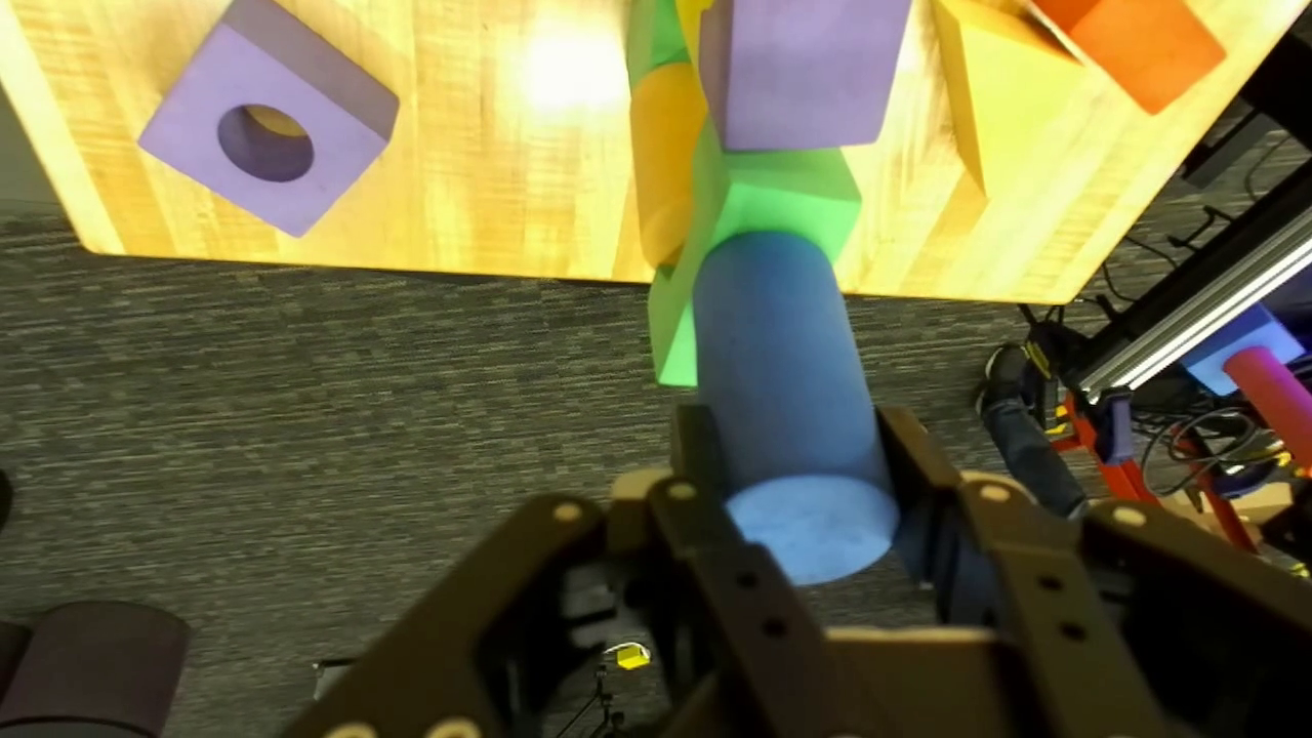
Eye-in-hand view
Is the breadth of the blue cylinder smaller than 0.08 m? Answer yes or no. yes
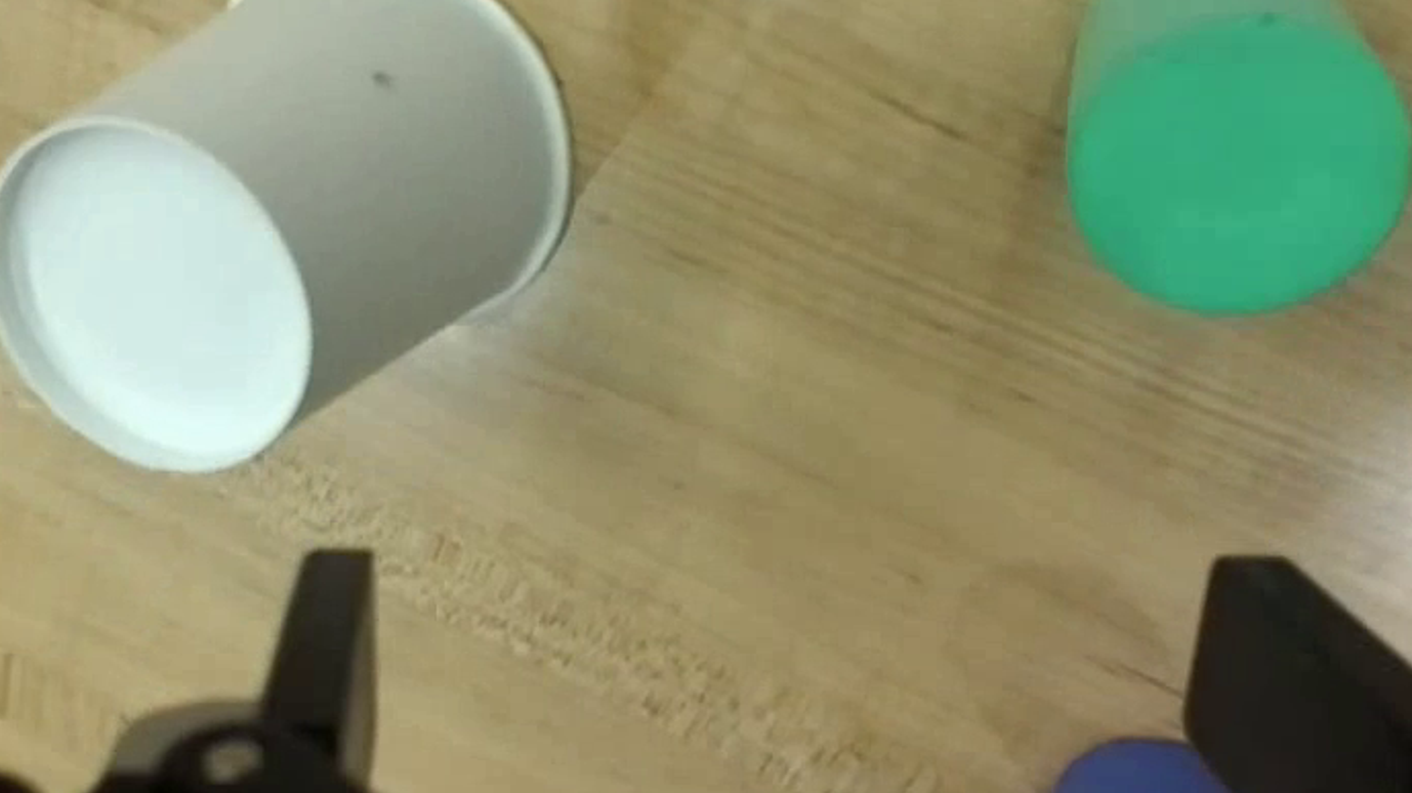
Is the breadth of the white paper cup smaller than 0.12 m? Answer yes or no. yes
